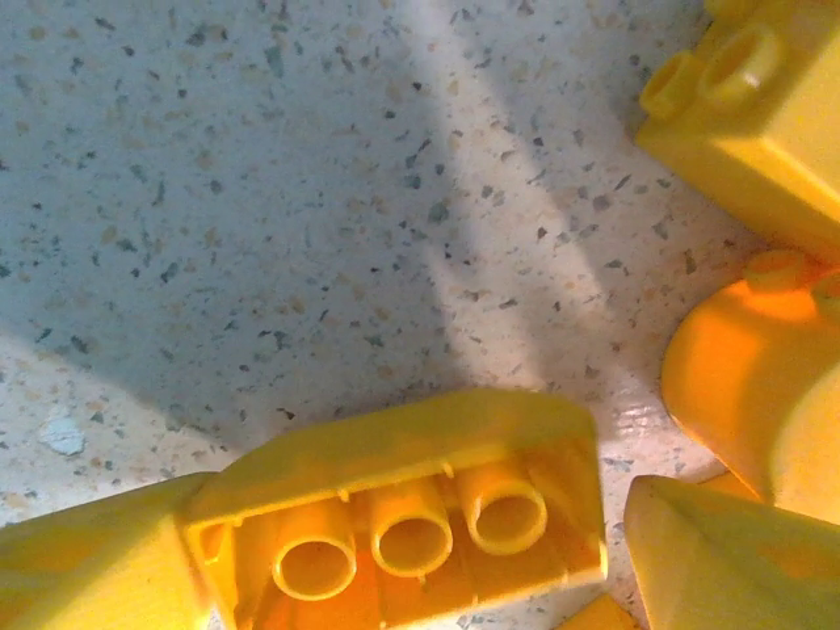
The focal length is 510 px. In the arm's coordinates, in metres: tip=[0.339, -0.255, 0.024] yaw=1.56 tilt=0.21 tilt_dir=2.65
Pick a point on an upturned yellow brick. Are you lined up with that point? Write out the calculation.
Upturned yellow brick: pixel (407, 517)
Going straight down, the gripper lands at: (426, 501)
Error right in the image ≈ -0.004 m
Error up in the image ≈ 0.006 m, after correcting for the viewing angle (in raw pixels, the point is below the landing spot)
Image right, in the arm's axes = (cos(yaw), sin(yaw)) = (cos(1.56), sin(1.56)) = (0.011, 1.000)
Image up, in the arm's axes = (-sin(yaw), cos(yaw)) = (-1.000, 0.011)
Move = error right * image right + error up * image up = -0.004 * (0.011, 1.000) + 0.006 * (-1.000, 0.011) = (-0.006, -0.004) m
Goal = tip + move = (0.339, -0.255) + (-0.006, -0.004) = (0.333, -0.259) m
Length of the move = sqrt((-0.006)^2 + (-0.004)^2) = 0.007 m
Lined up (within 0.02 m)? 0.007 < 0.02, so yes
